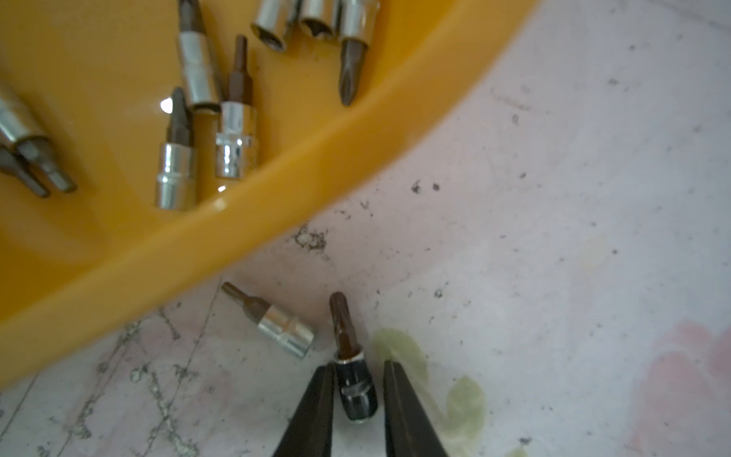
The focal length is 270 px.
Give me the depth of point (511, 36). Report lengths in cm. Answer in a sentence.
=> Point (511, 36) appears at a camera distance of 8.5 cm.
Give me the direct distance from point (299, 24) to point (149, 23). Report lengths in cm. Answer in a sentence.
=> The direct distance between point (299, 24) and point (149, 23) works out to 4.6 cm.
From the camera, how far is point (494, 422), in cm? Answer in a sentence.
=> Relative to the camera, point (494, 422) sits at a depth of 10.1 cm.
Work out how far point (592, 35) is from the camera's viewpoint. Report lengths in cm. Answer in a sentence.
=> From where the picture was taken, point (592, 35) is about 8.5 cm away.
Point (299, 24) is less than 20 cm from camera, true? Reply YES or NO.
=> YES
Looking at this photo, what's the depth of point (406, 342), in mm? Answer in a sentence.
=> The z-distance from the camera to point (406, 342) is 96 mm.
